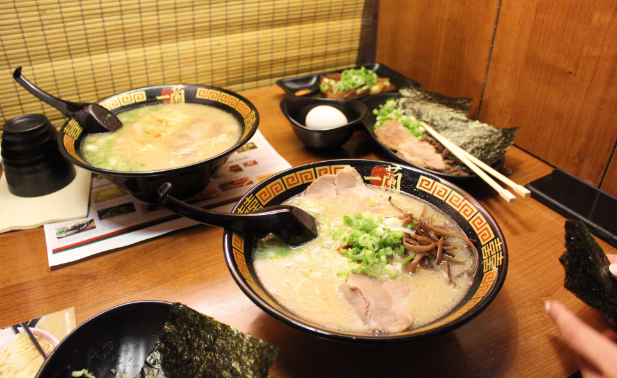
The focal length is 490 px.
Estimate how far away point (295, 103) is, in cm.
57.2
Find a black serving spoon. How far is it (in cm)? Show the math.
Position in the image: (252, 222)
Opposite edges: (159, 203), (316, 231)
Span in pixels = √((316 - 159)² + (231 - 203)²) = 159 px
Physical span ≈ 11.3 cm
Depth = focal length · physical span / span in pixels = 490 · 11.3 / 159 = 34.8 cm
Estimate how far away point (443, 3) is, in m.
0.595
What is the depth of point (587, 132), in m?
0.468
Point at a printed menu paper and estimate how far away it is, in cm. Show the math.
Position in the image: (154, 219)
Opposite edges: (47, 247), (283, 159)
Span in pixels = √((283 - 47)² + (247 - 159)²) = 252 px
Physical span ≈ 23.9 cm
Depth = focal length · physical span / span in pixels = 490 · 23.9 / 252 = 46.5 cm
